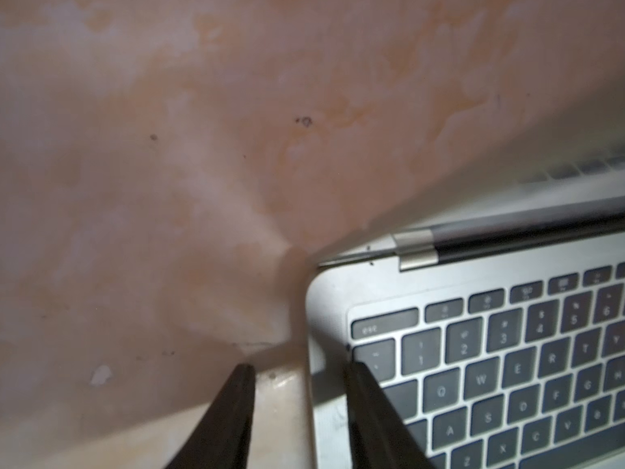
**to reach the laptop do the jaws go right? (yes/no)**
Yes

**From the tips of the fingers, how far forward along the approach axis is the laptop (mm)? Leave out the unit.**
21

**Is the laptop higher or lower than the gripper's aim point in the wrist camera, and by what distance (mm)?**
up by 12

